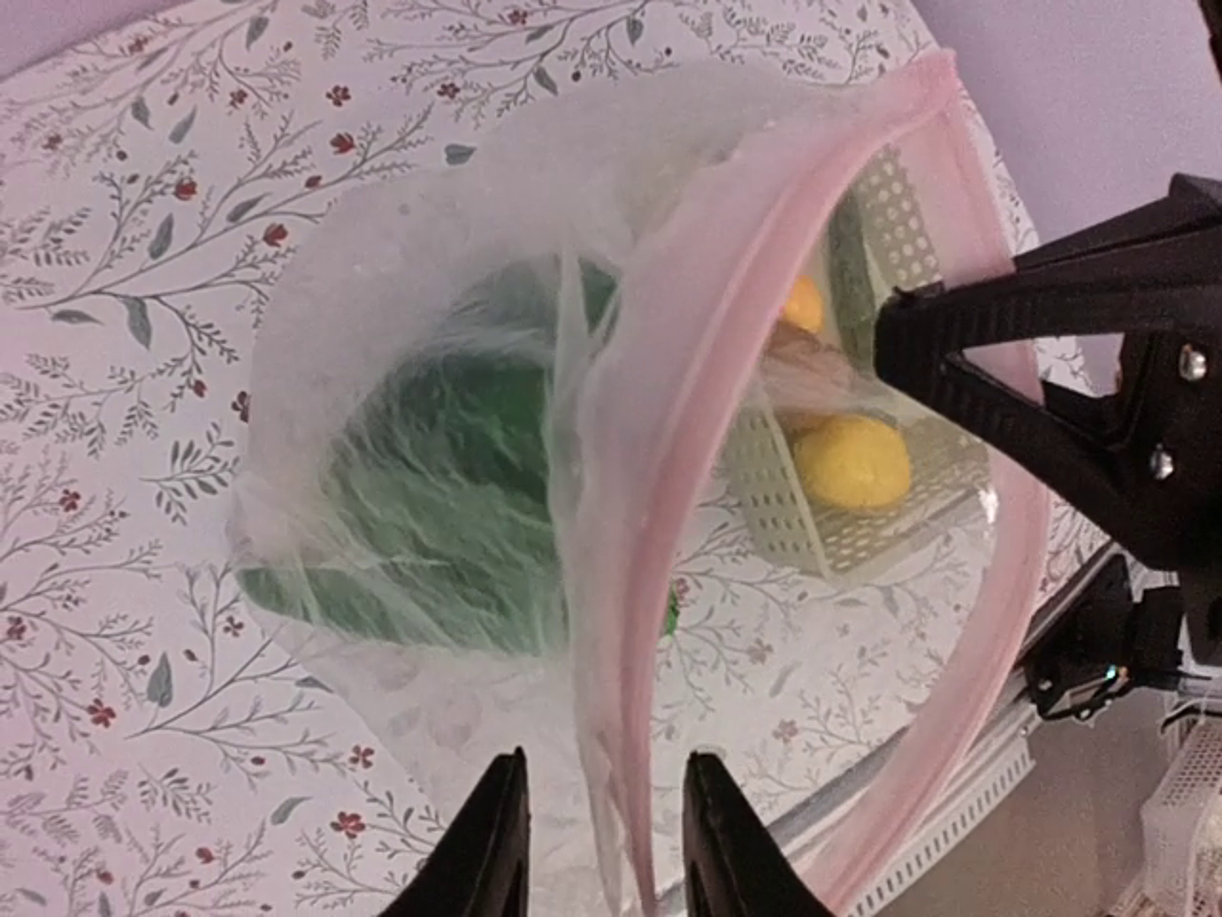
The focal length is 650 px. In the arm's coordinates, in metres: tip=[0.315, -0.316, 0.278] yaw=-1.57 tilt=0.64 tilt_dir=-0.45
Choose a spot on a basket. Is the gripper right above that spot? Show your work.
Basket: at (787, 526)
Where the gripper would land: (457, 599)
Error right in the picture ≈ 0.193 m
Error up in the picture ≈ 0.040 m
Picture right, in the arm's axes = (cos(yaw), sin(yaw)) = (cos(-1.57), sin(-1.57)) = (0.001, -1.000)
Picture up, in the arm's axes = (-sin(yaw), cos(yaw)) = (1.000, 0.001)
Move = error right × picture right + error up × picture up = 0.193 × (0.001, -1.000) + 0.040 × (1.000, 0.001) = (0.040, -0.193) m
New position = tip + move = (0.315, -0.316) + (0.040, -0.193) = (0.355, -0.509) m
Length of the move = √(0.040² + (-0.193)²) = 0.197 m
Lined up (within 0.02 m)? 0.197 ≥ 0.02, so no
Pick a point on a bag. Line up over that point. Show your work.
Bag: at (587, 243)
Where the gripper would land: (457, 599)
Error right in the picture ≈ 0.074 m
Error up in the picture ≈ 0.217 m
Picture right, in the arm's axes = (cos(yaw), sin(yaw)) = (cos(-1.57), sin(-1.57)) = (0.001, -1.000)
Picture up, in the arm's axes = (-sin(yaw), cos(yaw)) = (1.000, 0.001)
Move = error right × picture right + error up × picture up = 0.074 × (0.001, -1.000) + 0.217 × (1.000, 0.001) = (0.217, -0.074) m
New position = tip + move = (0.315, -0.316) + (0.217, -0.074) = (0.532, -0.390) m
Length of the move = √(0.217² + (-0.074)²) = 0.229 m
Lined up already (within 0.02 m)? 0.229 ≥ 0.02, so no
